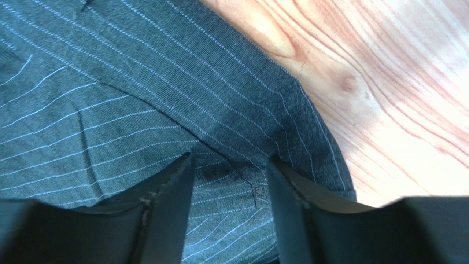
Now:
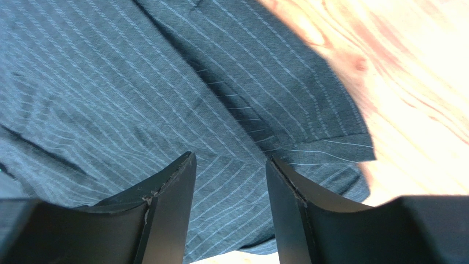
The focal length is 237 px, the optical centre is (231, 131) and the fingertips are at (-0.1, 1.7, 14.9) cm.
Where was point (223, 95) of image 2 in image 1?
[161, 128]
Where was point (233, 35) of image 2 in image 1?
[157, 46]
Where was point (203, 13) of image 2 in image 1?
[102, 15]
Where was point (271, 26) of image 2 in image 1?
[210, 33]
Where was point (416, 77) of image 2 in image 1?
[425, 100]
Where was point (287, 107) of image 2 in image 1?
[247, 140]
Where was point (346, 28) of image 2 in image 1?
[326, 32]
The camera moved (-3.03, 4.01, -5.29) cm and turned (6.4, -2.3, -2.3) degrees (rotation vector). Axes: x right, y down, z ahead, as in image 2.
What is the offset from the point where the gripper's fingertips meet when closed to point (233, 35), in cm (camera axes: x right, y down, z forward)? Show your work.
Same point in image 1: (157, 46)
Lens distortion: small
With the camera's turn undone = (157, 46) rotated by (-6.4, 2.3, 2.3) degrees = (172, 73)
Parallax in x = 172 − 233 = -61 px
Pixels from centre = 172 − 231 = -59 px
Depth = (focal length × move right − pixels from centre × move ahead) ÷ parallax = (237 × (-3.03) − (-59) × (-5.29)) ÷ (-61) = (-718.11 − 312.11) ÷ (-61) = -1030.22 ÷ (-61) = 16.9 cm
Right of the camera = (x − centre x) × depth ÷ focal length = (233 − 231) × 16.9 ÷ 237 = 0.1 cm
Down from the camera = (y − centre y) × depth ÷ focal length = (35 − 131) × 16.9 ÷ 237 = -6.8 cm
From the fingertips = (right, down, depth) − fingertips = (0.1, -6.8, 16.9) − (-0.1, 1.7, 14.9) = (0.2, -8.5, 2.0) cm
Would the fingertips close on that exact spot? no
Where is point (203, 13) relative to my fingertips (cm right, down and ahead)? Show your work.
Same point in image 1: (102, 15)
Lens distortion: small
With the camera's turn undone = (102, 15) rotated by (-6.4, 2.3, 2.3) degrees = (124, 44)
Parallax in x = 124 − 203 = -79 px
Pixels from centre = 124 − 231 = -107 px
Depth = (focal length × move right − pixels from centre × move ahead) ÷ parallax = (237 × (-3.03) − (-107) × (-5.29)) ÷ (-79) = (-718.11 − 566.03) ÷ (-79) = -1284.14 ÷ (-79) = 16.3 cm
Right of the camera = (x − centre x) × depth ÷ focal length = (203 − 231) × 16.3 ÷ 237 = -1.9 cm
Down from the camera = (y − centre y) × depth ÷ focal length = (13 − 131) × 16.3 ÷ 237 = -8.1 cm
From the fingertips = (right, down, depth) − fingertips = (-1.9, -8.1, 16.3) − (-0.1, 1.7, 14.9) = (-1.8, -9.8, 1.4) cm
Would the fingertips close on that exact spot? no
